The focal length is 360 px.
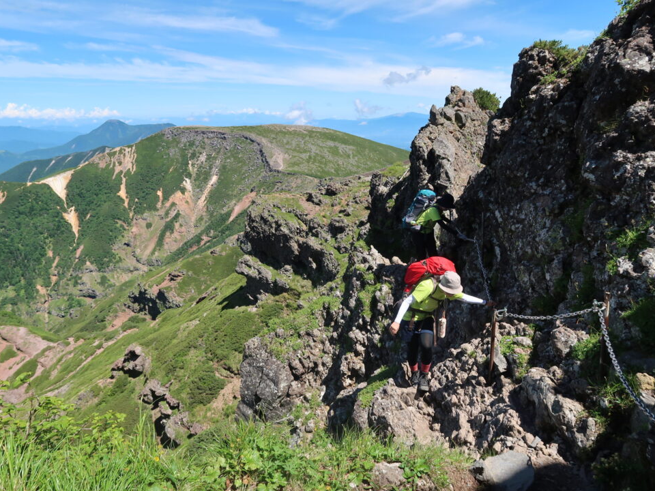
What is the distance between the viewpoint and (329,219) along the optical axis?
46.2 meters

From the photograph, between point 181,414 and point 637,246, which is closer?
point 637,246

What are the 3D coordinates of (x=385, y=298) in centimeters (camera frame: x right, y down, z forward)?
(332, 307, 2092)

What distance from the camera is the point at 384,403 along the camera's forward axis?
11162 millimetres

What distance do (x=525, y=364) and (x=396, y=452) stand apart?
419 cm

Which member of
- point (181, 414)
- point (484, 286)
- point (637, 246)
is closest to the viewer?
point (637, 246)

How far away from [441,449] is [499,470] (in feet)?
3.29

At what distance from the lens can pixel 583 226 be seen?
9.03 meters

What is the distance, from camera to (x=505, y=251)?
11.9m

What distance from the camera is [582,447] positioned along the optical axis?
6.24 m

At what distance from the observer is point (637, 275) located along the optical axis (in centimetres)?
704

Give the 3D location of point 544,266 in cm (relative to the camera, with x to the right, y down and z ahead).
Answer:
(599, 58, 1007)

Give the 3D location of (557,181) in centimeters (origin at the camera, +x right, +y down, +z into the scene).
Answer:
(673, -189, 1068)

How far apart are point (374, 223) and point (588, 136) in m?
22.9

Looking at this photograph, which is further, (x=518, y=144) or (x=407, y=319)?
(x=518, y=144)

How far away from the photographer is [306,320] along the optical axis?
3256cm

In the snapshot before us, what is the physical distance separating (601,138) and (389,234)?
19867 mm

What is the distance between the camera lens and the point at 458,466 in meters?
6.26

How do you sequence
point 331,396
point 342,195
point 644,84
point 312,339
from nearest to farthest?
point 644,84 → point 331,396 → point 312,339 → point 342,195

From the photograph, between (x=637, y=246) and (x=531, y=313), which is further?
(x=531, y=313)

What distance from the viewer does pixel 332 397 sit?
76.5 feet

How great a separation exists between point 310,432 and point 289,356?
1048 centimetres

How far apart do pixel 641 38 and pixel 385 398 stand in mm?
11952
